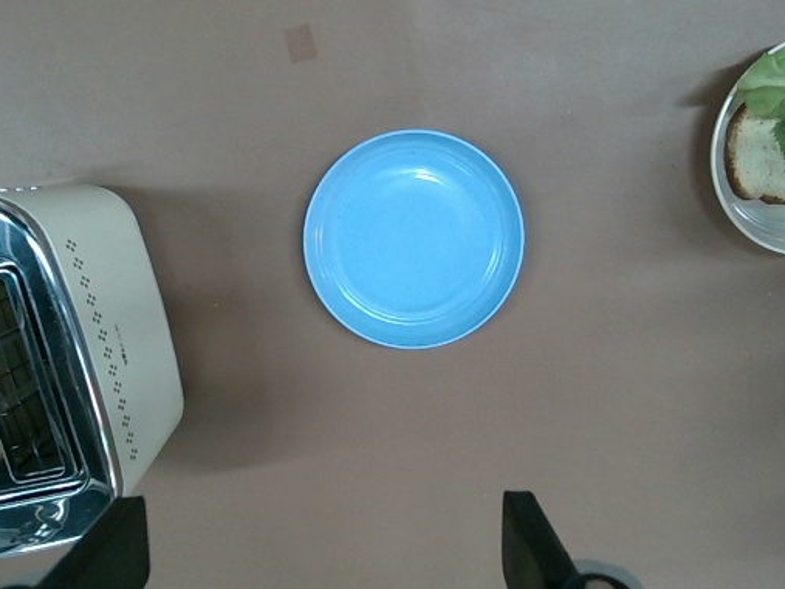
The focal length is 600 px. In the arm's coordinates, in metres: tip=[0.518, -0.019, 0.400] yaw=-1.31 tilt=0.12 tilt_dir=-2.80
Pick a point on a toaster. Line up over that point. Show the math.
Toaster: pixel (33, 279)
Going straight down, the gripper lands at: (352, 259)
Error right in the image ≈ -0.201 m
Error up in the image ≈ 0.019 m, ignoring height (the point only appears below the landing spot because of the viewpoint)
Image right, in the arm's axes = (cos(yaw), sin(yaw)) = (cos(-1.31), sin(-1.31)) = (0.258, -0.966)
Image up, in the arm's axes = (-sin(yaw), cos(yaw)) = (0.966, 0.258)
Move = error right × image right + error up × image up = -0.201 × (0.258, -0.966) + 0.019 × (0.966, 0.258) = (-0.034, 0.199) m
Goal = tip + move = (0.518, -0.019) + (-0.034, 0.199) = (0.484, 0.180) m
Length of the move = √((-0.034)² + 0.199²) = 0.202 m
Lined up to begin with (within 0.02 m)? 0.202 ≥ 0.02, so no
